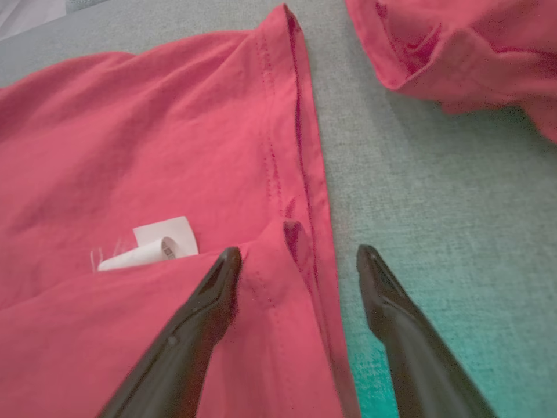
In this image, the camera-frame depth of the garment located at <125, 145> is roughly 0.15m.
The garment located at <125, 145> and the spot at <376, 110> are 0.13m apart.
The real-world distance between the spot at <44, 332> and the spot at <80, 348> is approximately 0.02m.
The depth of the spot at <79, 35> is 0.24m.
